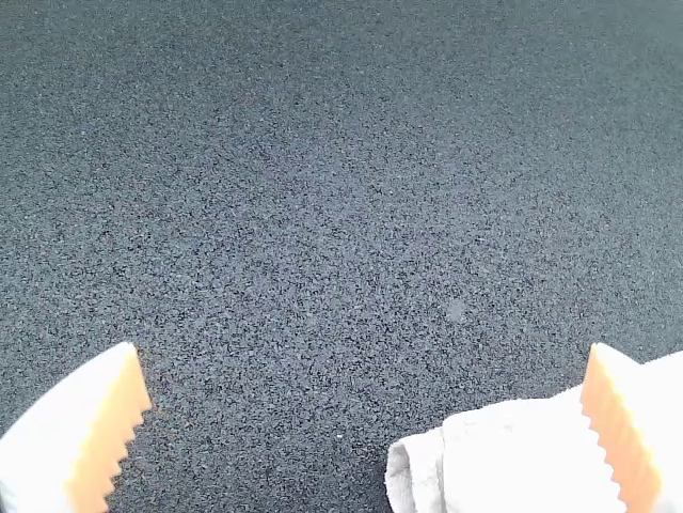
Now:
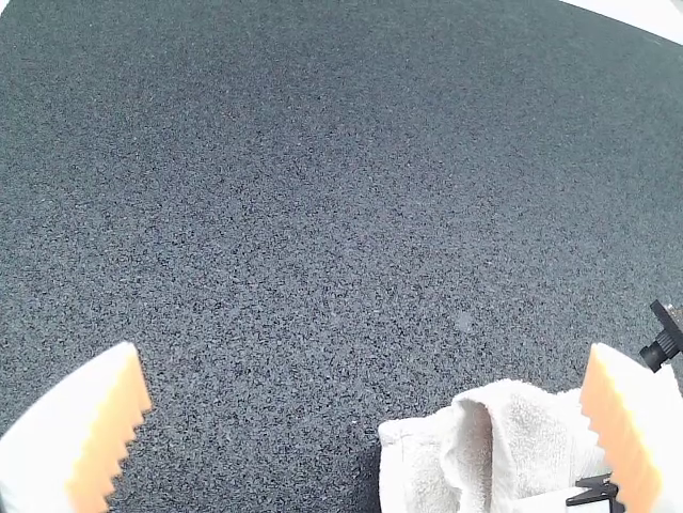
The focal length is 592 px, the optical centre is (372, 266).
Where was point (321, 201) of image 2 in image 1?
[289, 184]
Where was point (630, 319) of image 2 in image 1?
[638, 290]
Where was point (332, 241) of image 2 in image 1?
[303, 229]
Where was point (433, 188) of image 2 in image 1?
[414, 158]
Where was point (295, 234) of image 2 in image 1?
[261, 225]
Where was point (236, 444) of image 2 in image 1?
[213, 472]
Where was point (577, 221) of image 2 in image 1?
[576, 183]
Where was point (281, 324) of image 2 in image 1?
[252, 331]
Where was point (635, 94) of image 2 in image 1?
[627, 38]
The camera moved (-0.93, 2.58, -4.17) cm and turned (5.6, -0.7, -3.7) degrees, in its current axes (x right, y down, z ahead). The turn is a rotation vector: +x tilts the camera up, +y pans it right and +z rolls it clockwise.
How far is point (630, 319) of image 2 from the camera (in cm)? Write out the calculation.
Same point in image 1: (638, 290)
Lens distortion: too large to triangulate
Estimated depth ≈ 41.5 cm
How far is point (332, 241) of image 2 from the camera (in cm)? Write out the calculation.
Same point in image 1: (303, 229)
Lens distortion: small
With the camera's turn undone = (303, 229) rotated by (-5.6, 0.7, 3.7) degrees = (311, 283)
Parallax in y = 283 - 241 = 42 px
Pixels from centre = 283 - 266 = 17 px
Depth = (focal length × move down - pixels from centre × move ahead) / parallax = (592 × 2.58 - 17 × (-4.17)) / 42 = (1527.36 - (-70.89)) / 42 = 1598.25 / 42 = 38.1 cm
